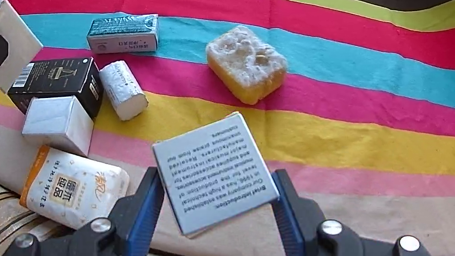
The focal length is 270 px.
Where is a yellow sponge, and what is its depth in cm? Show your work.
Location: (246, 61)
Endpoints: (223, 34), (272, 92)
Span in the image = √((272 − 223)² + (92 − 34)²) = 76 px
Physical span ≈ 6.5 cm
Depth = focal length × physical span / span in the image = 270 × 6.5 / 76 = 23.1 cm
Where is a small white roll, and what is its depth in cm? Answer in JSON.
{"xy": [124, 90], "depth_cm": 20.5}
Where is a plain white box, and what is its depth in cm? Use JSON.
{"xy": [58, 124], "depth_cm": 17.1}
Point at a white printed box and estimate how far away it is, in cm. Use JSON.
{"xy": [213, 173], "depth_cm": 10.3}
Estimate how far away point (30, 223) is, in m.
0.15
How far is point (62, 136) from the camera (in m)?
0.17
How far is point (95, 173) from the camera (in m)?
0.17
